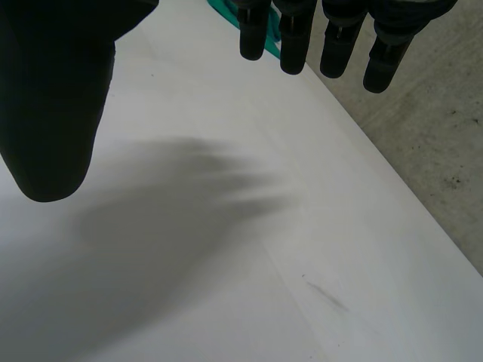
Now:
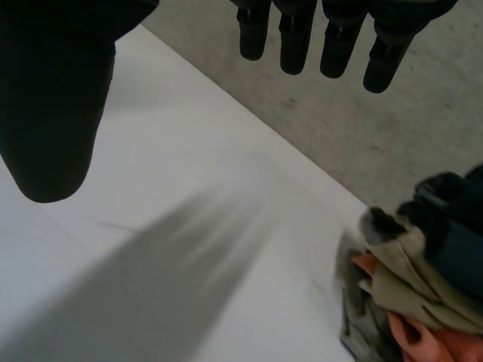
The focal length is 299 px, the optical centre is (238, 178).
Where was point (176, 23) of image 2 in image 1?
[347, 73]
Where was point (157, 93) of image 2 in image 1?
[331, 142]
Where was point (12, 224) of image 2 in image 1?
[249, 264]
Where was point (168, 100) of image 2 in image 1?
[340, 152]
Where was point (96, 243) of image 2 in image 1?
[309, 307]
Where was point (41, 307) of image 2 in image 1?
out of view
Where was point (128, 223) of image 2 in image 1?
[330, 290]
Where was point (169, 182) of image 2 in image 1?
[353, 249]
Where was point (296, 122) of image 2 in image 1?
[455, 205]
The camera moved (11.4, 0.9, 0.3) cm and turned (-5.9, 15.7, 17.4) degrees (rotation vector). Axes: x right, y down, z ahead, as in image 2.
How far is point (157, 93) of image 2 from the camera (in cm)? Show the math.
In image 1: (331, 142)
Lens distortion: small
Corrected for the turn = (331, 142) rotated by (5.9, -15.7, -17.4) degrees = (229, 99)
Parallax in x = 229 - 157 = 72 px
Pixels from centre = 229 - 238 = -9 px
Depth = (focal length · move right - pixels from centre · move ahead) / parallax = (299 · 11.4 - (-9) · 0.3) / 72 = (3408.6 - (-2.7)) / 72 = 3411.3 / 72 = 47.4 cm
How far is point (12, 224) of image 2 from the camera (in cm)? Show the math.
In image 1: (249, 264)
Lens distortion: small
Corrected for the turn = (249, 264) rotated by (5.9, -15.7, -17.4) degrees = (188, 238)
Parallax in x = 188 - 12 = 176 px
Pixels from centre = 188 - 238 = -50 px
Depth = (focal length · move right - pixels from centre · move ahead) / parallax = (299 · 11.4 - (-50) · 0.3) / 176 = (3408.6 - (-15)) / 176 = 3423.6 / 176 = 19.5 cm
